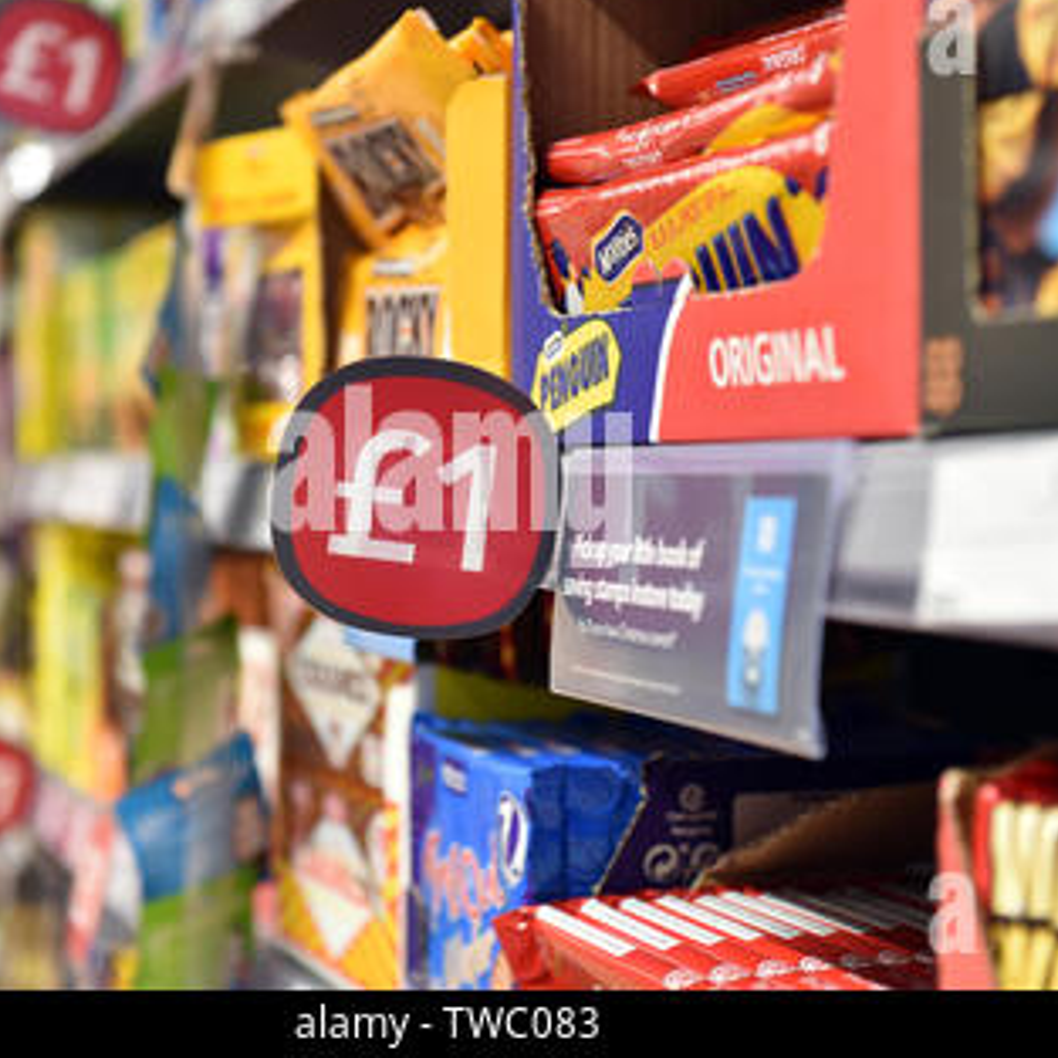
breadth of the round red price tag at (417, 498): 112 millimeters
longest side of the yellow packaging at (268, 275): 190 millimeters
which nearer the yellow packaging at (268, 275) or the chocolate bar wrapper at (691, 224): The chocolate bar wrapper
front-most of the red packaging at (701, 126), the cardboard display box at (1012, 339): The cardboard display box
